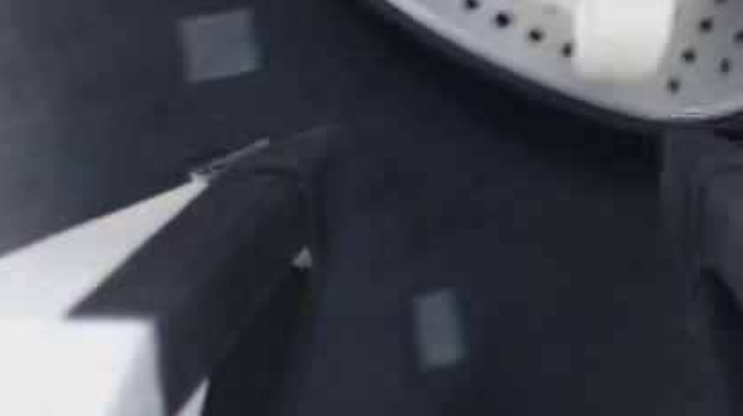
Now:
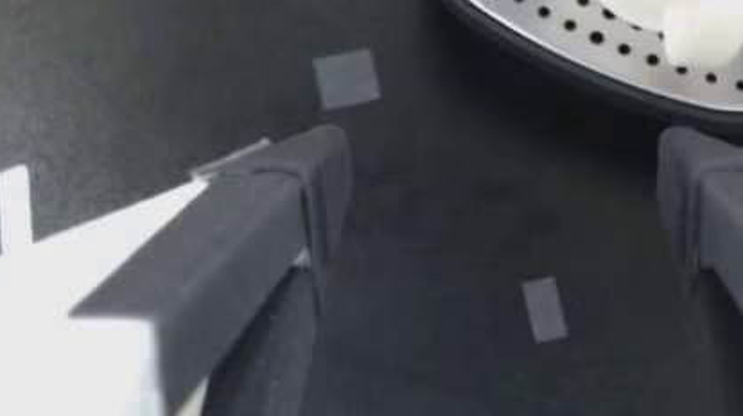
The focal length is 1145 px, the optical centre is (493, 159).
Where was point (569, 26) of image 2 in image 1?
[471, 4]
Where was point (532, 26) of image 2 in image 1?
[424, 3]
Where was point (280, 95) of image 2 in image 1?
[134, 68]
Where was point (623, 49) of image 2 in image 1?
[534, 35]
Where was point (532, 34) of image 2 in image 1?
[423, 15]
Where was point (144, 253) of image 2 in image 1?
on the gripper
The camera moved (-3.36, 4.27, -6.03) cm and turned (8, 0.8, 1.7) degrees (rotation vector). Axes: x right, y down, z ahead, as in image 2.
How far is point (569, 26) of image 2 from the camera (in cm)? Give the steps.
In image 1: (471, 4)
Lens distortion: small
Corrected for the turn = (471, 4) rotated by (-8, -0.8, -1.7) degrees = (453, 166)
Parallax in y = 166 - 26 = 140 px
Pixels from centre = 166 - 159 = 7 px
Depth = (focal length * move down - pixels from centre * move ahead) / parallax = (1145 * 4.27 - 7 * (-6.03)) / 140 = (4889.15 - (-42.21)) / 140 = 4931.36 / 140 = 35.2 cm
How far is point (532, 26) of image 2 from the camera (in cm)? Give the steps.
In image 1: (424, 3)
Lens distortion: small
Corrected for the turn = (424, 3) rotated by (-8, -0.8, -1.7) degrees = (406, 166)
Parallax in y = 166 - 26 = 140 px
Pixels from centre = 166 - 159 = 7 px
Depth = (focal length * move down - pixels from centre * move ahead) / parallax = (1145 * 4.27 - 7 * (-6.03)) / 140 = (4889.15 - (-42.21)) / 140 = 4931.36 / 140 = 35.2 cm
